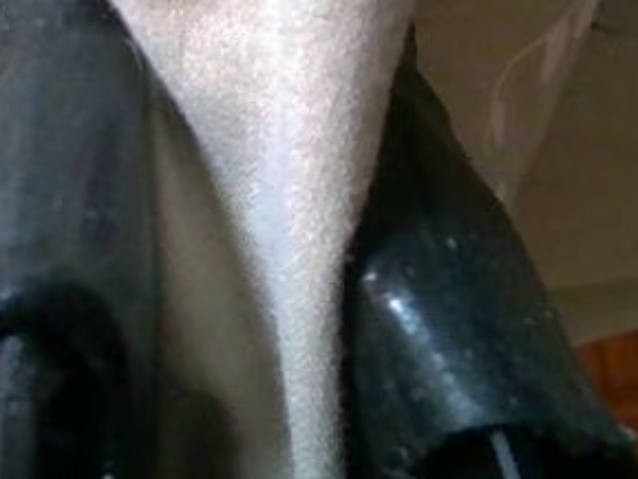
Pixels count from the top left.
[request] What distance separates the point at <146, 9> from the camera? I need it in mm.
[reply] 62 mm
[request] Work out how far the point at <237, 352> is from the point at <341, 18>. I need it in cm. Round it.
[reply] 2 cm
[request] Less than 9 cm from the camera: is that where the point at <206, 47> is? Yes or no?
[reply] yes
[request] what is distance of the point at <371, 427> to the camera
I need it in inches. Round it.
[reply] 2 in
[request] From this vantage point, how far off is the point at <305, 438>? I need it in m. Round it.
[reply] 0.06 m
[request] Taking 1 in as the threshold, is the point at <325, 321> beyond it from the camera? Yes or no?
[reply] yes
